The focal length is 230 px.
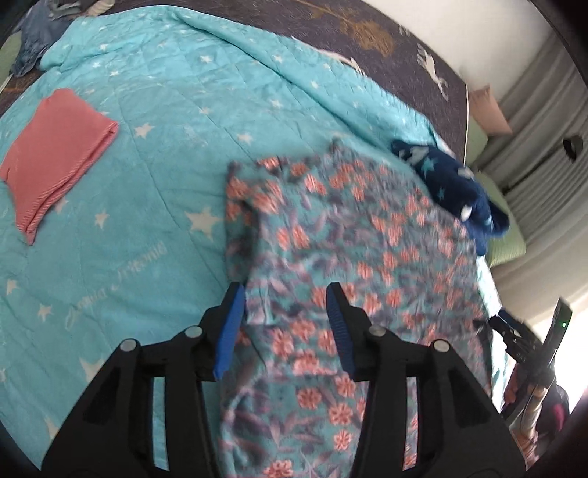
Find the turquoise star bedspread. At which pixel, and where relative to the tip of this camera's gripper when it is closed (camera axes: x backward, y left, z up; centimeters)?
[147,206], offset (-2.8, 11.1, 5.7)

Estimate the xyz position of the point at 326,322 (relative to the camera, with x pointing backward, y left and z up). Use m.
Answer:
(-0.156, -0.030, -0.065)

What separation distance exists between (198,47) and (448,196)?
637 mm

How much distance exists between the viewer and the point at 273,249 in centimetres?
15.8

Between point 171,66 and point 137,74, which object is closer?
point 137,74

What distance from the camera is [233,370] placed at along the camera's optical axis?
10.6 cm

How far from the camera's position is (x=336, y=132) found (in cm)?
36.0

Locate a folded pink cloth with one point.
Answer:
[55,154]

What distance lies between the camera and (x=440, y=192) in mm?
352

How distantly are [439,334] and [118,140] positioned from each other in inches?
17.03

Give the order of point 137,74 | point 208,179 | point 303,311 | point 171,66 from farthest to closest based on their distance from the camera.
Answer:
point 171,66 → point 137,74 → point 208,179 → point 303,311

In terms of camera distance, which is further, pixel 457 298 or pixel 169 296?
pixel 457 298

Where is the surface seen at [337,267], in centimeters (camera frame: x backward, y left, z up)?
(-18.5, -4.4, -2.9)

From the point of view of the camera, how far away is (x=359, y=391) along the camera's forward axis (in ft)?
0.431

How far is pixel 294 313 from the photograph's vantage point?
148 mm

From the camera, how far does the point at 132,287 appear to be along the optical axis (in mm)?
123

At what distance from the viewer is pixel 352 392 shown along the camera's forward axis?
0.425 ft

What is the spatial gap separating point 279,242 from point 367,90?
621mm

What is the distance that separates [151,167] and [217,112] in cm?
11.8
